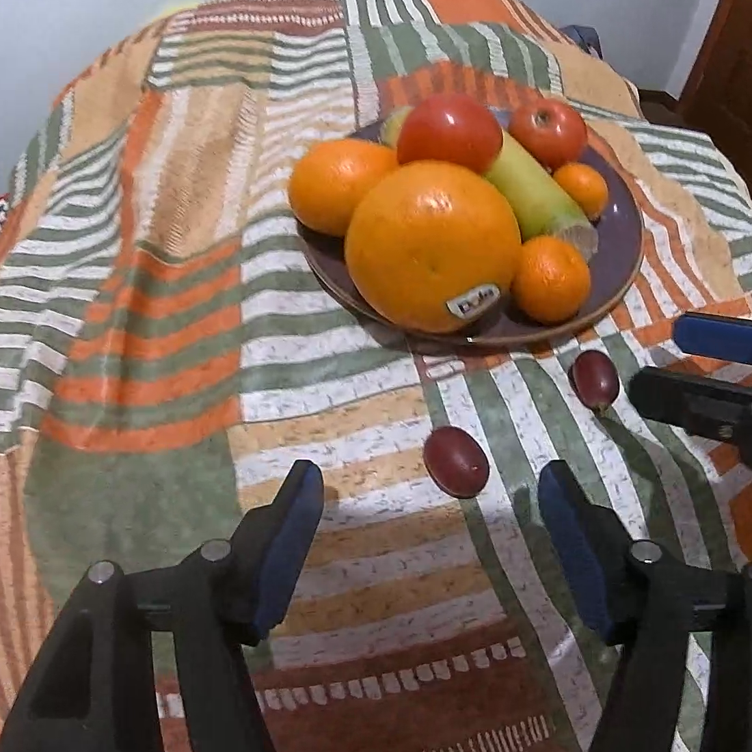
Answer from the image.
> Okay, so there's the large orange at pixel (431, 246). Is the dark purple plate at pixel (625, 234) farther from the camera than that, or closer?
Options: farther | closer
farther
> State whether the large orange at pixel (431, 246) lies to the right or left of the dark purple plate at pixel (625, 234) as seen in the image.
Options: left | right
left
> Looking from the smaller orange at pixel (338, 186) in the image, is the dark red grape up or down?
Options: down | up
down
> Does the large orange at pixel (431, 246) have a width smaller than 100 mm?
Options: No | Yes
Yes
> The dark red grape remains still. In the picture, must the dark purple plate at pixel (625, 234) travel down or up to get to it?
Options: up | down
down
